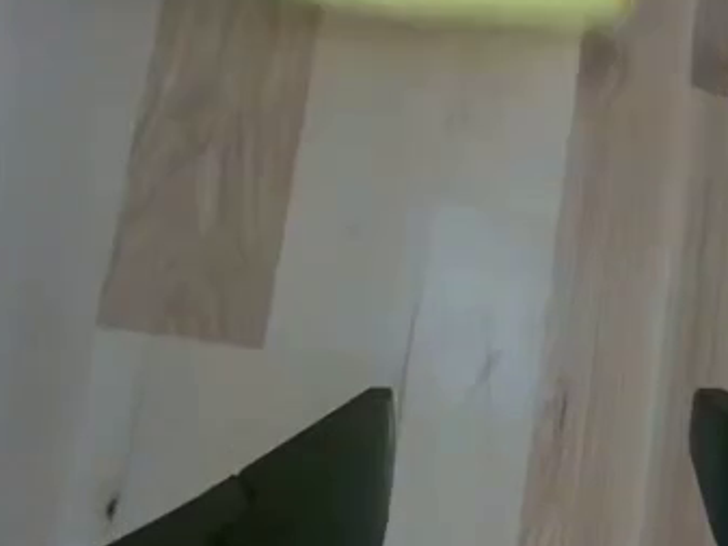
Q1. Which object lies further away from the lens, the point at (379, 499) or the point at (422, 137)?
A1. the point at (422, 137)

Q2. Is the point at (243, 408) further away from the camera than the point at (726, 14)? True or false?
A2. false

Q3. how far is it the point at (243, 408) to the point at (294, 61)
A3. 107 millimetres

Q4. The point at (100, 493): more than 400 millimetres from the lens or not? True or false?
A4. false

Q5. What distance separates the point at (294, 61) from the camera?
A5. 226 millimetres

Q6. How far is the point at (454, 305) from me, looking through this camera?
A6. 224 millimetres

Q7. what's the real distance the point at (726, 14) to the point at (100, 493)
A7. 265 millimetres

